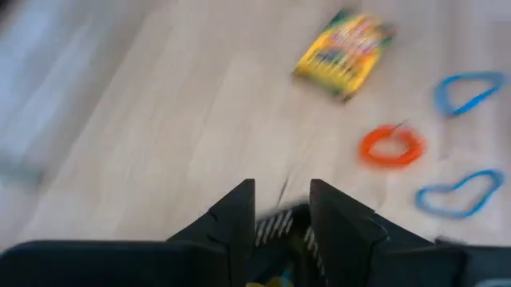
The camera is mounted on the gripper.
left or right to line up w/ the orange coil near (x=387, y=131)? Right
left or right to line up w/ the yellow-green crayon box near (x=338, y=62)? Right
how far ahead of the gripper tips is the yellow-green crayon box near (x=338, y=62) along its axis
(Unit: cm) 20.3 cm
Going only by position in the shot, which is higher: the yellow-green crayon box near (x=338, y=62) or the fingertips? The yellow-green crayon box near (x=338, y=62)
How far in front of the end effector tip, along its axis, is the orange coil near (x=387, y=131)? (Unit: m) 0.148 m
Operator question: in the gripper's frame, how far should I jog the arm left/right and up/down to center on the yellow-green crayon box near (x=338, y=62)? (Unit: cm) 7.8 cm to the right, 4.5 cm up
